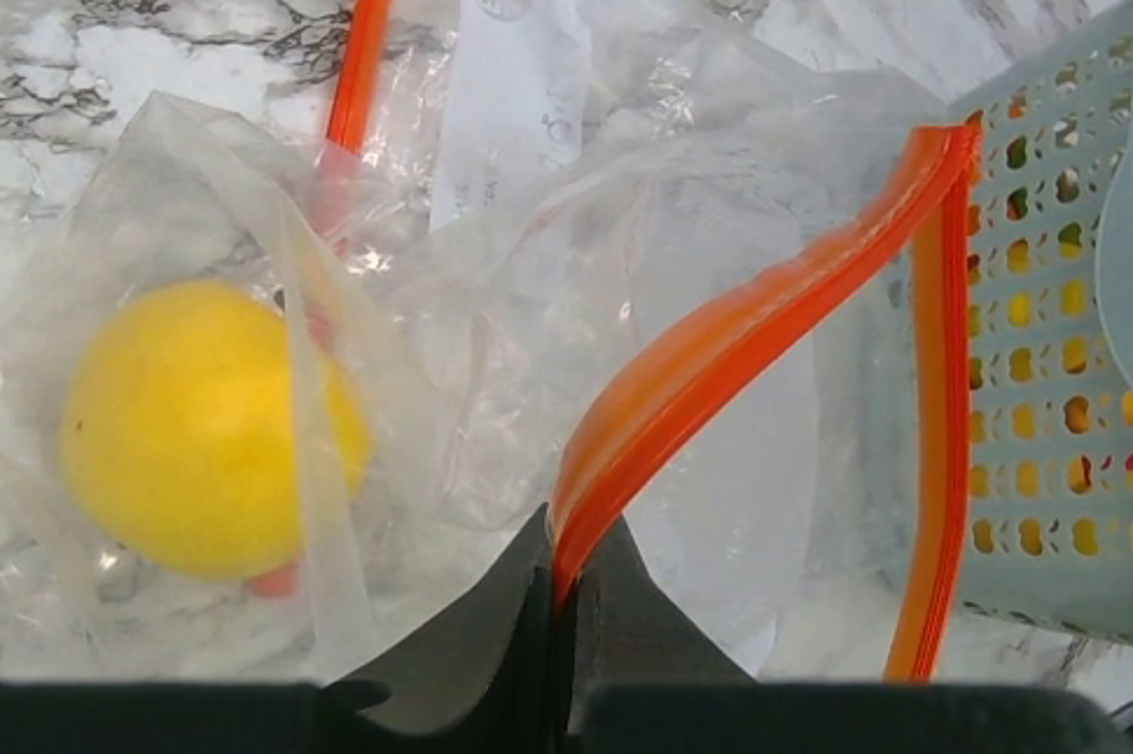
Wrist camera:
The yellow fruit at (176,426) is roughly 5.9 cm across.
Seen from the camera, of the teal basket at (1094,547) and the yellow fruit at (176,426) the further one is the teal basket.
